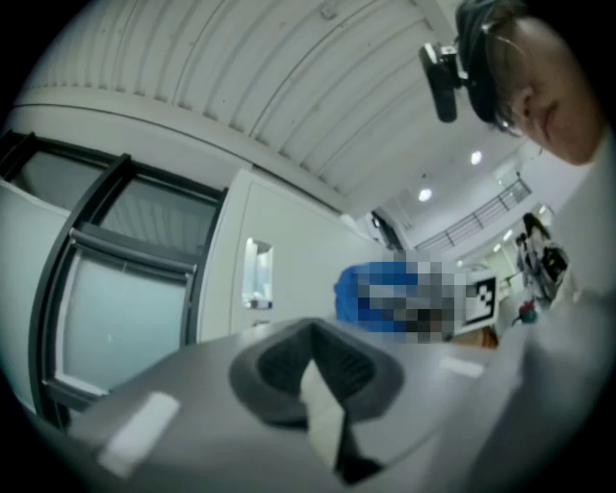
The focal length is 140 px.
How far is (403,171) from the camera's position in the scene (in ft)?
3.978

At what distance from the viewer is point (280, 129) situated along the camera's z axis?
100.7 centimetres

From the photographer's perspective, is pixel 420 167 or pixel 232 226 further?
pixel 420 167

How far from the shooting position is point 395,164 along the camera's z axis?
4.149 ft

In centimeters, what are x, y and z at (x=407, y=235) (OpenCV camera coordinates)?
(418.5, -46.0, 549.3)

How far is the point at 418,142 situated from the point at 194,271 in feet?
6.974

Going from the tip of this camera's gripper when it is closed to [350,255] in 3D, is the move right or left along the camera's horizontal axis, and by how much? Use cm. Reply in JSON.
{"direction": "right", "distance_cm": 11.2}

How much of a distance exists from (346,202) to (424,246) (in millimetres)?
5468

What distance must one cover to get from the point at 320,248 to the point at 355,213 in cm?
146.7

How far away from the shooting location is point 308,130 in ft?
3.426

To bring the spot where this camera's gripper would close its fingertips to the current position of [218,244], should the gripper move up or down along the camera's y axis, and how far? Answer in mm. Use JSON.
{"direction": "up", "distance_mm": 56}

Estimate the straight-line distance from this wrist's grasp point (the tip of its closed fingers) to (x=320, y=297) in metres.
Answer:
0.153

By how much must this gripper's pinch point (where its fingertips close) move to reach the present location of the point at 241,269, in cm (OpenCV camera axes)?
(-10.2, -2.2, 7.9)

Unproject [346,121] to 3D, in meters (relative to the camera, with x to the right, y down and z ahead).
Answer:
(0.312, -1.060, 0.993)

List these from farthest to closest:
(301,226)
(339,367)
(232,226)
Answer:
(301,226), (232,226), (339,367)

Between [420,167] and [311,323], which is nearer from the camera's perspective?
[311,323]

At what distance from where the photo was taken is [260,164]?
1.050 m

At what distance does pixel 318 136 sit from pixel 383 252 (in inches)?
44.35

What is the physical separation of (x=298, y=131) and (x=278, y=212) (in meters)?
1.173

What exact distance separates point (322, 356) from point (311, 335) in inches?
0.69

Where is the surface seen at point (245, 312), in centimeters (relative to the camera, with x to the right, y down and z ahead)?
(-7.9, 8.3, 16.5)

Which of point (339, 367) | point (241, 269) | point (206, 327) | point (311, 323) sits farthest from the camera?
point (241, 269)

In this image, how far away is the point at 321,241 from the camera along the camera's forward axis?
34.9 centimetres

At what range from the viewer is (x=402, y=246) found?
5.380 metres

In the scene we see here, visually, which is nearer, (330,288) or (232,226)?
(232,226)

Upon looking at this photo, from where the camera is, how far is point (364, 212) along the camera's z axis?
162.4 centimetres

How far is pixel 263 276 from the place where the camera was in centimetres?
20.5
